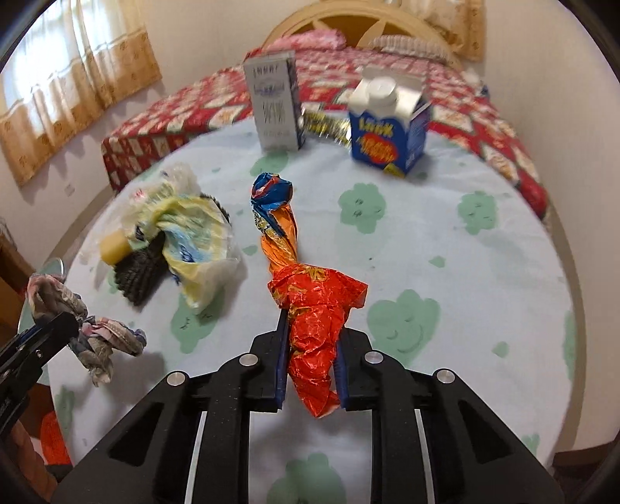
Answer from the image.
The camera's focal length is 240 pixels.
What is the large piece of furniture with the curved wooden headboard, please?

A bed

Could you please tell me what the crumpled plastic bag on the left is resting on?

The crumpled plastic bag is resting on the table with the pale, green-patterned cover.

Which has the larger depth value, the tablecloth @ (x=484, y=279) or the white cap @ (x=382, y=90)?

The white cap.

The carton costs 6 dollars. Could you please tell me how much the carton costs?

The carton costs 6 dollars.

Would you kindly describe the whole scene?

A table with a pale cover printed with smiling green shapes holds a twisted shiny wrapper, a crumpled plastic bag, a dark bristly item and some cartons. Black gripper fingers reach in from the bottom of the view. Behind the table is a bed with a red patterned cover, and a curtained window is on the left.

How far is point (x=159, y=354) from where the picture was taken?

0.144 m.

